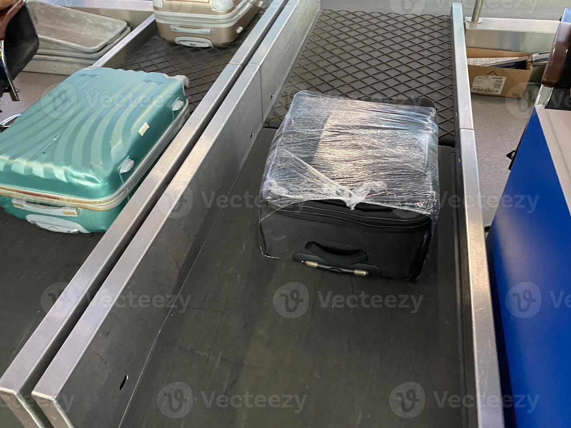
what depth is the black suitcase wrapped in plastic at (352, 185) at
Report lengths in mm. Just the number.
1420
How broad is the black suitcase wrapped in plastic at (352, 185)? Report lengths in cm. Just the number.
49.0
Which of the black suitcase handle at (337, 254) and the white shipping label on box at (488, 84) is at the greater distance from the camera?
white shipping label on box
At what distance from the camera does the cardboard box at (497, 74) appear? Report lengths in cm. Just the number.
293.0
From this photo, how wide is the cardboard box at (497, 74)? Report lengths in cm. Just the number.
30.0
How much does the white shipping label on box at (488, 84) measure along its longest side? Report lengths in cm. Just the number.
16.4
